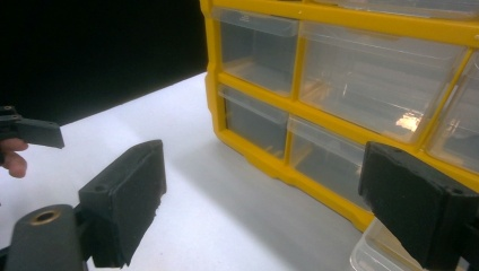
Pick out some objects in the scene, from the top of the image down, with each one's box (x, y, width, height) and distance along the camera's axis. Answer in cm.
yellow drawer organizer: [201, 0, 278, 230], 26.0 cm
clear plastic container: [212, 8, 86, 88], 27.9 cm
clear plastic container: [299, 23, 166, 119], 19.9 cm
clear plastic container: [428, 54, 51, 119], 17.8 cm
clear plastic container: [219, 86, 69, 72], 33.3 cm
clear plastic container: [288, 117, 81, 93], 26.8 cm

